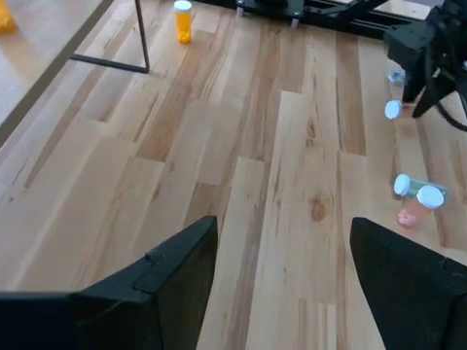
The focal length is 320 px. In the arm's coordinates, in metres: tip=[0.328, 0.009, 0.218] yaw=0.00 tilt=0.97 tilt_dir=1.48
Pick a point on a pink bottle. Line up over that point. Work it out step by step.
Pink bottle: pixel (418, 207)
Spot straight below the gripper: (240, 338)
Offset right in the picture: about 0.194 m
Offset up in the picture: about 0.131 m
Picture right, in the arm's axes = (cos(yaw), sin(yaw)) = (cos(0.00), sin(0.00)) = (1.000, 0.000)
Picture up, in the arm's axes = (-sin(yaw), cos(yaw)) = (0.000, 1.000)
Move = offset right * picture right + offset up * picture up = 0.194 * (1.000, 0.000) + 0.131 * (0.000, 1.000) = (0.194, 0.131) m
Goal = tip + move = (0.328, 0.009) + (0.194, 0.131) = (0.522, 0.140) m
Length of the move = sqrt(0.194^2 + 0.131^2) = 0.234 m
Lined up before the move (within 0.02 m)? 0.234 >= 0.02, so no
